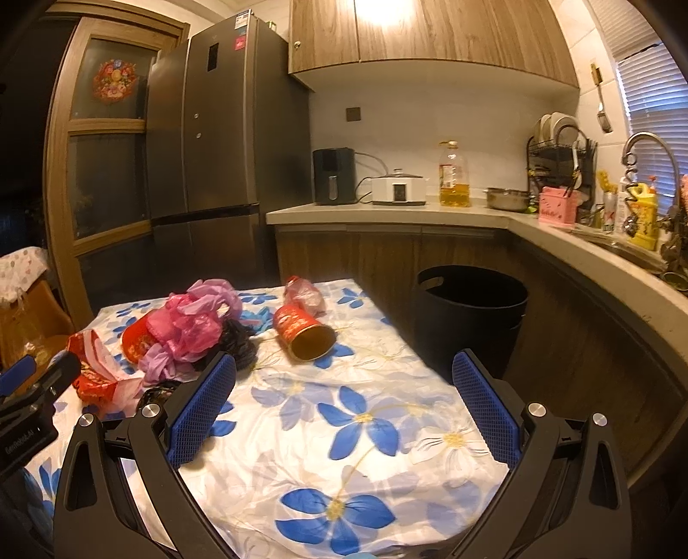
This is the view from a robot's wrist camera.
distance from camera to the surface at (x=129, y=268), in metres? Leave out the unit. 1.088
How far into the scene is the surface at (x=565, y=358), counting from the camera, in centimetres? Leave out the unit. 41.8
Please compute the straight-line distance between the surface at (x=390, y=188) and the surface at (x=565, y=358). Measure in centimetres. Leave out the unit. 97.6
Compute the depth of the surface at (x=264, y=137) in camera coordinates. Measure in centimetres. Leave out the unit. 97.9
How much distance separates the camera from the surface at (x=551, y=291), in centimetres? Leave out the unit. 52.8
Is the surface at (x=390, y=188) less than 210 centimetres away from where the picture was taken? yes
